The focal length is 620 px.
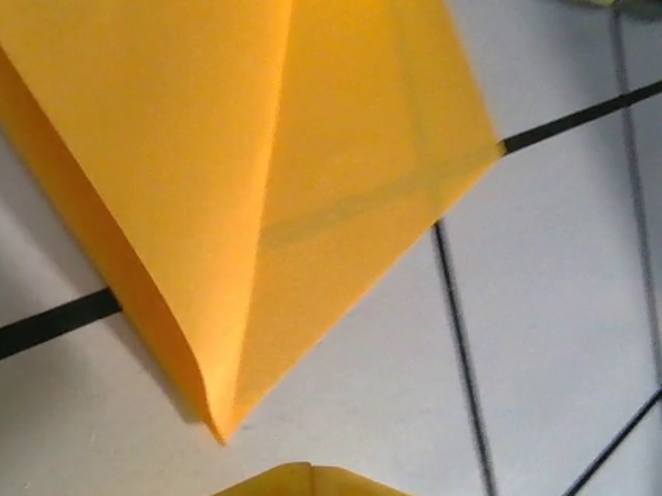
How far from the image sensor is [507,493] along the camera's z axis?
0.509 feet

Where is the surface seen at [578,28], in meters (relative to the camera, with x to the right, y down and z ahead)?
(0.069, -0.061, 0.178)

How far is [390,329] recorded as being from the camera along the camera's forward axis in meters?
0.127

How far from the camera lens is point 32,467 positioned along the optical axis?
0.261ft

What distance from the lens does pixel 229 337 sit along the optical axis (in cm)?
9.6

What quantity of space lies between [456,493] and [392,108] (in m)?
0.087

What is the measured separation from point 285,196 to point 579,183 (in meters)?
0.106

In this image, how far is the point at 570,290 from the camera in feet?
0.576

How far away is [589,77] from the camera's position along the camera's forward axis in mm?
183

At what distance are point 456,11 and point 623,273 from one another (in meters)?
0.104

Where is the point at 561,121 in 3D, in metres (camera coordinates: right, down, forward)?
(0.062, -0.034, 0.172)

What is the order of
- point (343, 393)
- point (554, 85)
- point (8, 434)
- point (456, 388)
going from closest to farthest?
1. point (8, 434)
2. point (343, 393)
3. point (456, 388)
4. point (554, 85)

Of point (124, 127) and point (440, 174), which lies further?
point (440, 174)

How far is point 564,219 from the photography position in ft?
0.569

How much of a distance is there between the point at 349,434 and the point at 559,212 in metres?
0.091

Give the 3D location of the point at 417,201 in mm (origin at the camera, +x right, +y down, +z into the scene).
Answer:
(18, -10, 132)

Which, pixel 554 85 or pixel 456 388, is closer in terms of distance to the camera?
pixel 456 388

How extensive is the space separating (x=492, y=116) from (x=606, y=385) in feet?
0.312

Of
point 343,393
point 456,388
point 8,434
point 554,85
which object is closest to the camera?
point 8,434

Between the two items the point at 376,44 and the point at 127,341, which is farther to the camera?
the point at 376,44

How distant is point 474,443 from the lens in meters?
0.146

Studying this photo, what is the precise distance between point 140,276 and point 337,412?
0.049 meters

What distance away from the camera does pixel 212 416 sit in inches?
3.77
